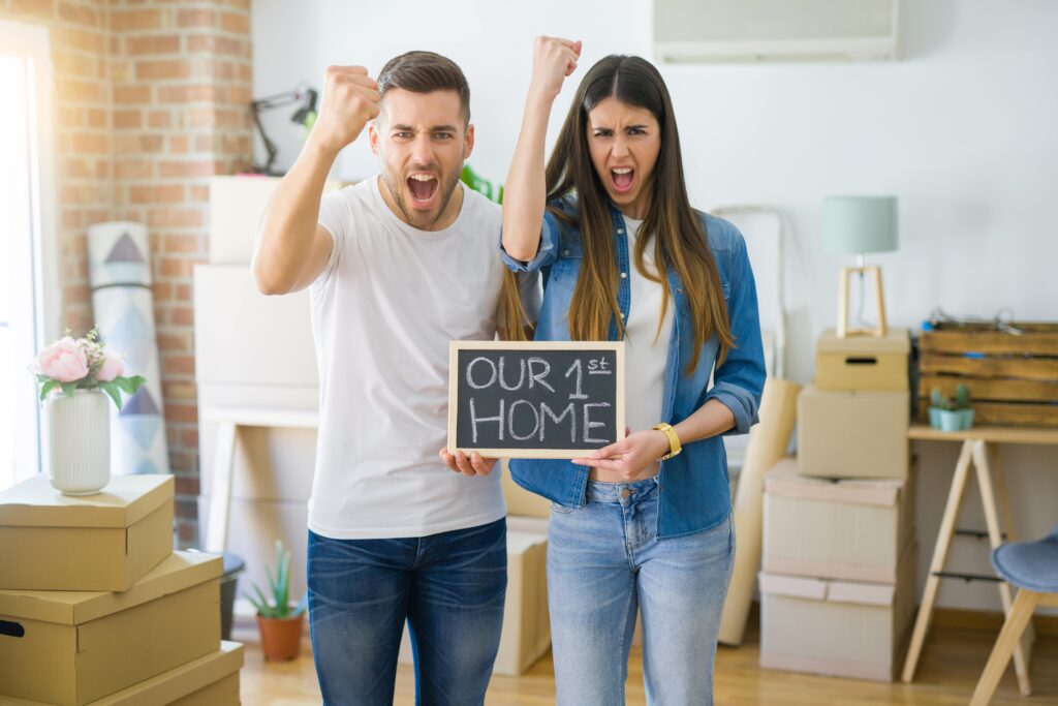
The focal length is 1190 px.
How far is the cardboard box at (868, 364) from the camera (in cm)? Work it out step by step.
Edge pixels: (814, 359), (909, 359)
Physical span ≈ 30.0 cm
Span in the image = 909 - 814 = 95 px
Depth = focal length * physical span / span in the image = 1190 * 30.0 / 95 = 375.8 cm
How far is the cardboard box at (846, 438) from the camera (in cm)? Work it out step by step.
Edge pixels: (796, 432), (907, 432)
Physical span ≈ 34.3 cm
Span in the image = 907 - 796 = 111 px
Depth = focal length * physical span / span in the image = 1190 * 34.3 / 111 = 367.7 cm
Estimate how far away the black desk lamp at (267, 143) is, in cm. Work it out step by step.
Edge pixels: (275, 94), (275, 174)
Physical span ≈ 30.3 cm
Span in the image = 174 - 94 = 80 px
Depth = focal length * physical span / span in the image = 1190 * 30.3 / 80 = 450.7 cm
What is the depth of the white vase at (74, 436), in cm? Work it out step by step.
Edge pixels: (78, 390), (78, 496)
Physical span ≈ 22.4 cm
Span in the image = 496 - 390 = 106 px
Depth = focal length * physical span / span in the image = 1190 * 22.4 / 106 = 251.5 cm
